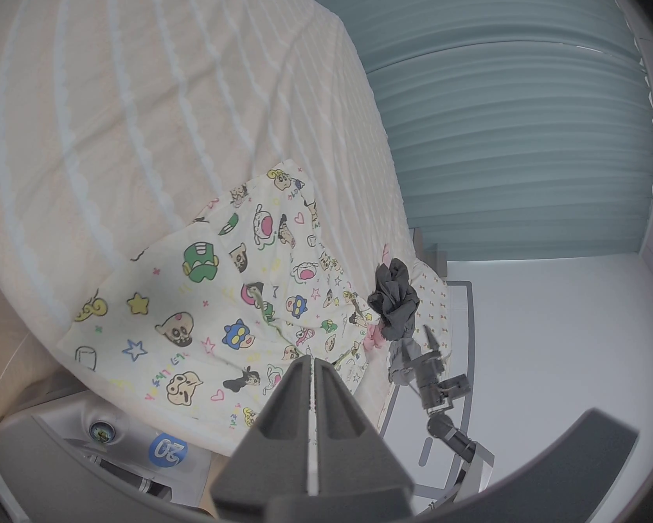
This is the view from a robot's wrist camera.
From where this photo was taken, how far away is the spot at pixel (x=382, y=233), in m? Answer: 0.846
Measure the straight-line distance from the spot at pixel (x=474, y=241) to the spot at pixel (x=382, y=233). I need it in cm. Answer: 133.3
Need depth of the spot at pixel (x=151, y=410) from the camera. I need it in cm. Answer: 15.3
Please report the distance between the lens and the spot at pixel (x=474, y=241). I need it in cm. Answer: 160.6
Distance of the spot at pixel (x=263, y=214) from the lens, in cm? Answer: 29.7
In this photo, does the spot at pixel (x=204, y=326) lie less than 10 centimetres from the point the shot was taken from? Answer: Nope
